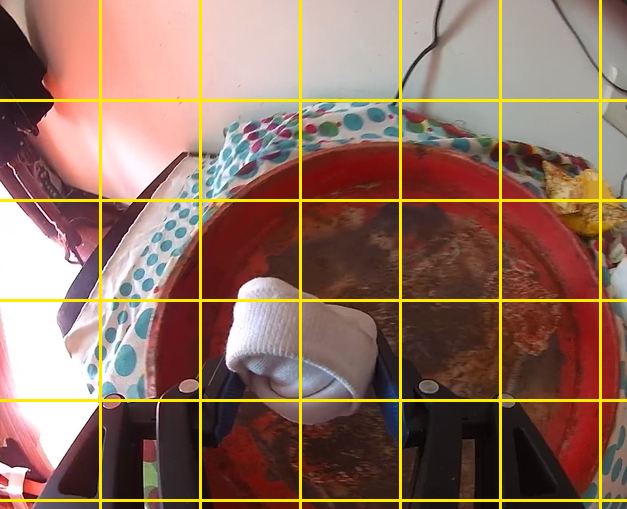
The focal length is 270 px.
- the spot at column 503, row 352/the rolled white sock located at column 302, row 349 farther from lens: spot at column 503, row 352
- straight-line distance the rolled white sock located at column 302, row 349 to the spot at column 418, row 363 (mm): 104
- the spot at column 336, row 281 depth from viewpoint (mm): 184
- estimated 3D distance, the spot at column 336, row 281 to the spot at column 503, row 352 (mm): 130
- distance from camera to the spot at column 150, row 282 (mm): 367
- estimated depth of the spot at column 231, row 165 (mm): 372
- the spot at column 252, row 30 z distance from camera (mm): 302
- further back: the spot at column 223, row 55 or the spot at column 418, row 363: spot at column 223, row 55
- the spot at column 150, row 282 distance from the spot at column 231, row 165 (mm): 218
